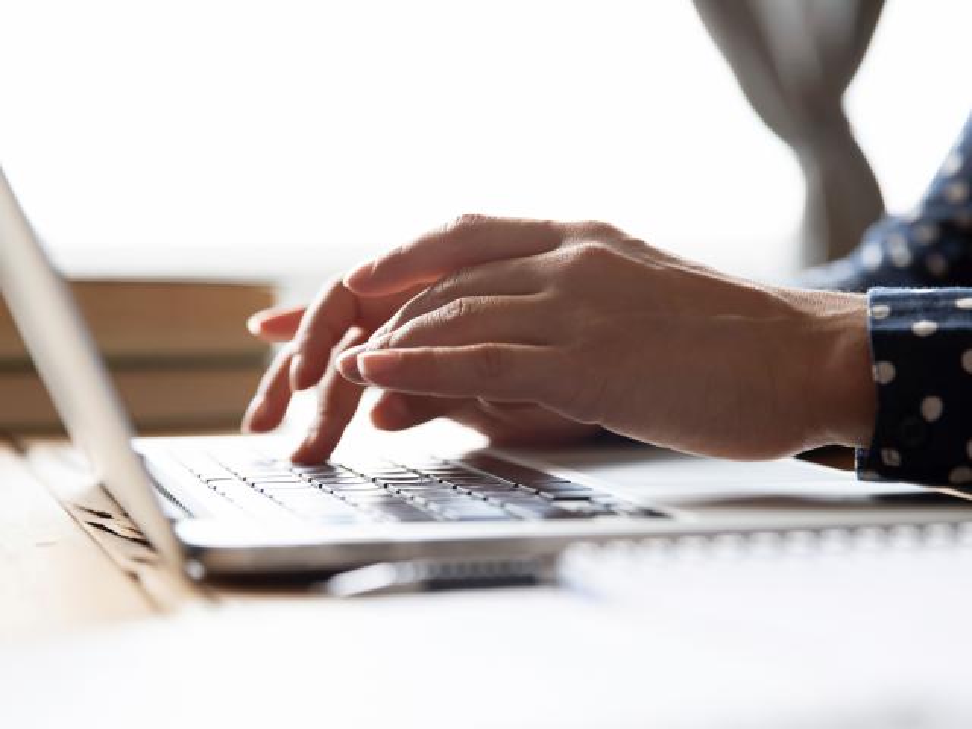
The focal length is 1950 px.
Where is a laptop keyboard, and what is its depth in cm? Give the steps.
Position in the image: (404, 491)
Opposite edges: (195, 477), (659, 514)
Size in pixels = sqrt((659 - 195)**2 + (514 - 477)**2) = 465 px
Physical size ~ 10.5 cm
Distance from the camera = focal length * physical size / size in pixels = 1950 * 10.5 / 465 = 44.0 cm
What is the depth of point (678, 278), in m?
0.485
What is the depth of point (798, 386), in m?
0.467
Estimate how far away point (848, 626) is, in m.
0.342
